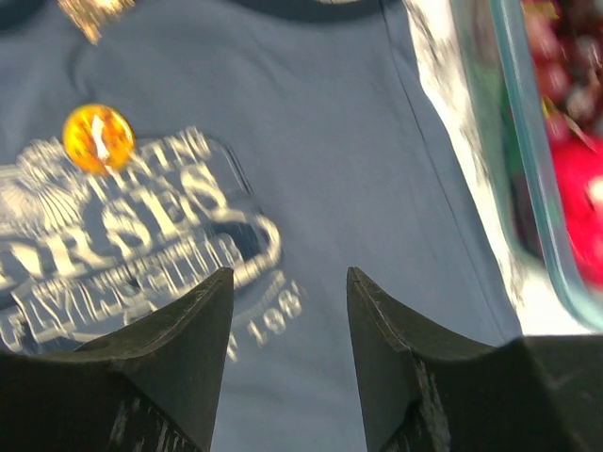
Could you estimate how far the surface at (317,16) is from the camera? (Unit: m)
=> 0.26 metres
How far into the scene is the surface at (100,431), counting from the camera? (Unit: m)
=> 0.06 metres
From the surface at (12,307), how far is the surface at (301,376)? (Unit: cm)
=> 21 centimetres
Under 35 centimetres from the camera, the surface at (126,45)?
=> Yes
